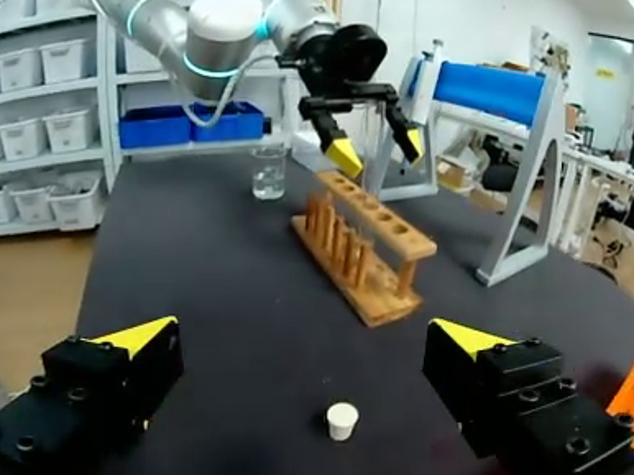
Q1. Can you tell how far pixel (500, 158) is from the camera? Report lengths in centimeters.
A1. ~309.3 centimeters

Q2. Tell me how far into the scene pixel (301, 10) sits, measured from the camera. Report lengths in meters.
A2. ~0.381 meters

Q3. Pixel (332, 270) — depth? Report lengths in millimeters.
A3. ~412 millimeters

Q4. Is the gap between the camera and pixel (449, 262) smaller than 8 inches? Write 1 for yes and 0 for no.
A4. 0

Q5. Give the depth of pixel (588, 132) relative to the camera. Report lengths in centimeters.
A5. ~328.6 centimeters

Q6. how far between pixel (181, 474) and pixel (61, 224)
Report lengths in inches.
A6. ~79.5 inches

